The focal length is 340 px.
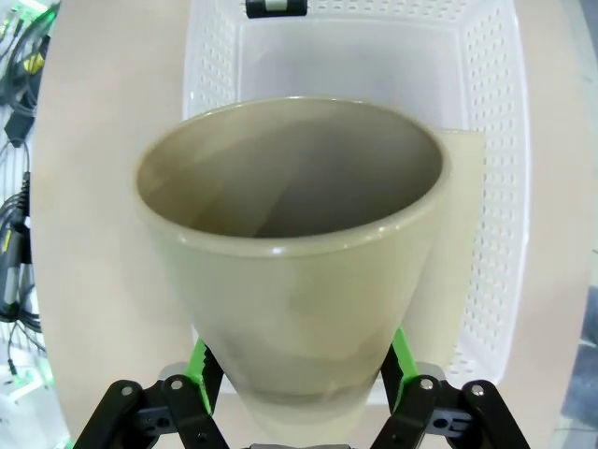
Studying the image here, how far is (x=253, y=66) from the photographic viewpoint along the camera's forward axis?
261mm

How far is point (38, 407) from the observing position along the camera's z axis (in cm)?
40.6

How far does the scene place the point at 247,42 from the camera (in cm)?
26.0

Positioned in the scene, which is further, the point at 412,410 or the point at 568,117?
the point at 568,117

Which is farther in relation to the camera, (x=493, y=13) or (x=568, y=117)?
(x=568, y=117)

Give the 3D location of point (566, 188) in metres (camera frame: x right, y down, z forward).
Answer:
(0.250, -0.045, 0.250)

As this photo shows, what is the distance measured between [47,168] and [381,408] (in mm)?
407

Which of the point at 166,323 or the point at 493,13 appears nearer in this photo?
the point at 493,13

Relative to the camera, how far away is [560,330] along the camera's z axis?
26.1 cm

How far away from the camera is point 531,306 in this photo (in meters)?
0.26

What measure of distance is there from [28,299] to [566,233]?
765 mm

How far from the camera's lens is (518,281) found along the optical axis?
182 mm

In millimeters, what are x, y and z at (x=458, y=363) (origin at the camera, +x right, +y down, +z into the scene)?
(116, 94, 222)

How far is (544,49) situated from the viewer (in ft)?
0.79

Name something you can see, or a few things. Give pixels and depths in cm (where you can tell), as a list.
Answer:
- cup (291, 243)
- basket (495, 140): 20.9 cm

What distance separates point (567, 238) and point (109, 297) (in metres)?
0.44

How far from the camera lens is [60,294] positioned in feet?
0.95

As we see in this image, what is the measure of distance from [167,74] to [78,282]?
21.8cm
